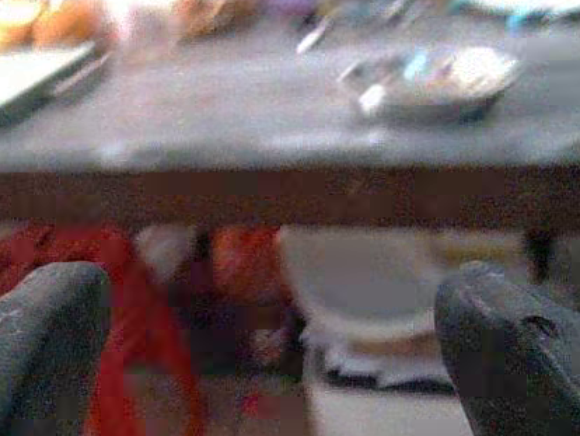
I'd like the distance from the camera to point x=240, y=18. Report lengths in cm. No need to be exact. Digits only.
79

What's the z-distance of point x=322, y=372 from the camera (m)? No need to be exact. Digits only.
0.86

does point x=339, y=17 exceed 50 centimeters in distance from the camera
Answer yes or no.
yes

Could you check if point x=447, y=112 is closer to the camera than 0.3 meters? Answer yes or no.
no

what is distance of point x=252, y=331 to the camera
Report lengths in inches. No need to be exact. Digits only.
42

